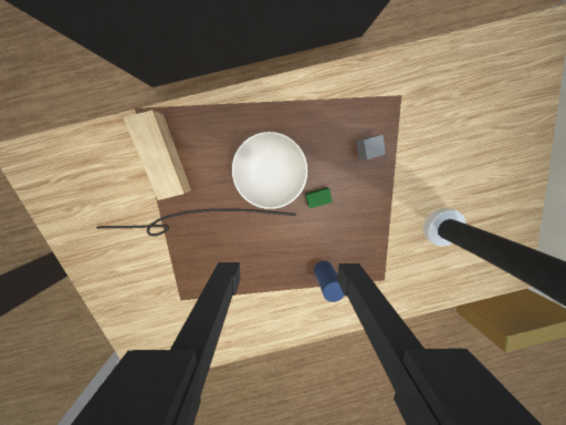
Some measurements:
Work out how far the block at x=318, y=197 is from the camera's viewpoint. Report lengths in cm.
Approximately 42.4 centimetres
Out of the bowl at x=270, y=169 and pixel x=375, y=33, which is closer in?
The bowl at x=270, y=169
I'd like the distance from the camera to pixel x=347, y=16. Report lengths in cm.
Approximately 86.9 centimetres
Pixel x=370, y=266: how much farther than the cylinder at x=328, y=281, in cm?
Approximately 9.0 centimetres
